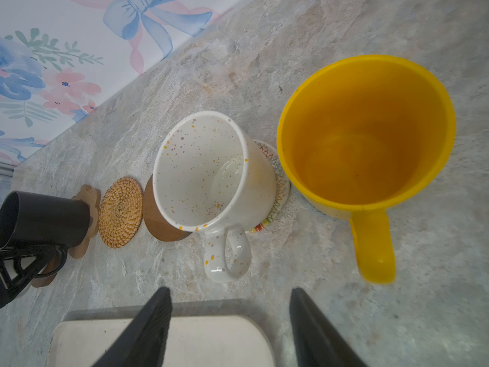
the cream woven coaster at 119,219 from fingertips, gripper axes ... 17.4 centimeters left; 12.1 centimeters down; 21.9 centimeters forward.
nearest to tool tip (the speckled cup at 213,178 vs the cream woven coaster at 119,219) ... The speckled cup.
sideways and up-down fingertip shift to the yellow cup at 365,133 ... 12.3 centimeters right; 3.8 centimeters up.
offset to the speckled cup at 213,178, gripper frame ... 1.7 centimeters left; 2.6 centimeters down; 16.6 centimeters forward.
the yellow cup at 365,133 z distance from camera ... 18.5 centimeters.
